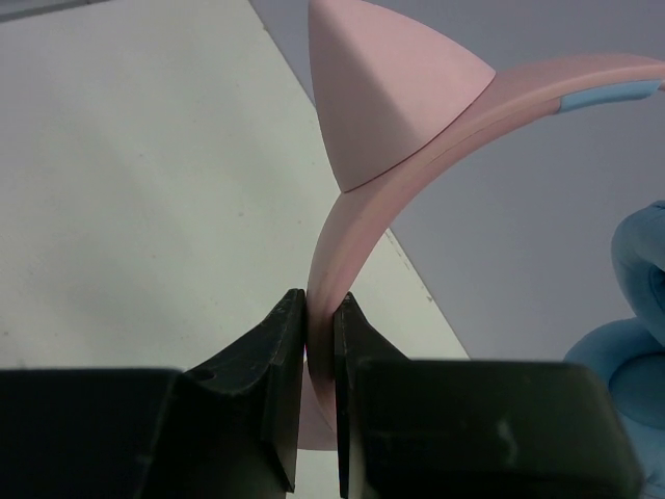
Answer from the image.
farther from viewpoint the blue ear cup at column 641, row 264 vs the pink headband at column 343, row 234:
The blue ear cup.
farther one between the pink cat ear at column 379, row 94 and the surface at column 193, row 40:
The surface at column 193, row 40.
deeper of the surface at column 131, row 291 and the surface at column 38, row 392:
The surface at column 131, row 291.
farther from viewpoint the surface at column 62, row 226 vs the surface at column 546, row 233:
The surface at column 546, row 233.
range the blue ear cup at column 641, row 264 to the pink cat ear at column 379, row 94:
117 mm.
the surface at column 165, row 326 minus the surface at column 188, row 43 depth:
-88 mm.
